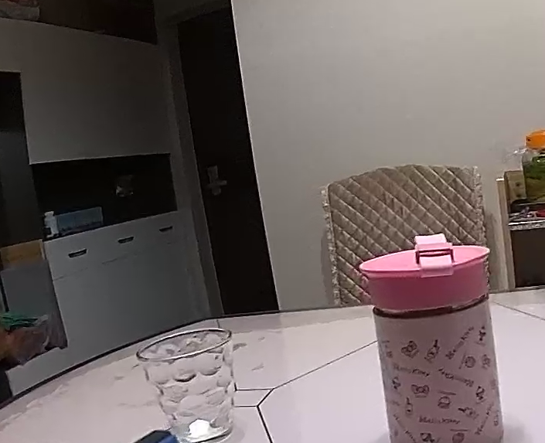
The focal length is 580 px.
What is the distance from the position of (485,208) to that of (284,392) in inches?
43.89

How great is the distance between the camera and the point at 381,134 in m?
1.619

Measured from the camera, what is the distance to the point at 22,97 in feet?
8.082

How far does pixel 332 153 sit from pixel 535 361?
1.230m

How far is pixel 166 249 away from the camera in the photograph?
129.97 inches

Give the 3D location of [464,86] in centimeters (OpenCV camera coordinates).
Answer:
(51.6, -38.4, 150.8)

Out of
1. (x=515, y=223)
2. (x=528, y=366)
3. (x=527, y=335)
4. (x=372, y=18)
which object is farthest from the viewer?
(x=372, y=18)

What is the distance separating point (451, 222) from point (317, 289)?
505mm

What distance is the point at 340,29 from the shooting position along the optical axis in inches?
64.38

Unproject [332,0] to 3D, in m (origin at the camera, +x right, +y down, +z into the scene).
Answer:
(0.159, -0.666, 1.635)

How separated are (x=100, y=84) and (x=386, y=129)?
74.65 inches

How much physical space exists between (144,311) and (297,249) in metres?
1.523

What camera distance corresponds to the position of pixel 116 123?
120.48 inches

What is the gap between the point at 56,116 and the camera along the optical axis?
266.3cm

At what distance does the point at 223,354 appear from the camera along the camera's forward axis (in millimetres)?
468

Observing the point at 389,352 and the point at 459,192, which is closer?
the point at 389,352

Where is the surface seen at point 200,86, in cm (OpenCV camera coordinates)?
(-46.2, -84.6, 352.8)

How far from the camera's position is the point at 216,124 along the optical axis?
3.510m

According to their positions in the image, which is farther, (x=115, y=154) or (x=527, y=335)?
(x=115, y=154)

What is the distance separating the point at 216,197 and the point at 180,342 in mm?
3062

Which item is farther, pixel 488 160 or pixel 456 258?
pixel 488 160

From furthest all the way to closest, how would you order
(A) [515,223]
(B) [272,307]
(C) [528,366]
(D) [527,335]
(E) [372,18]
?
(B) [272,307] → (E) [372,18] → (A) [515,223] → (D) [527,335] → (C) [528,366]

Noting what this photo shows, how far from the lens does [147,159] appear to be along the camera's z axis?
11.326ft
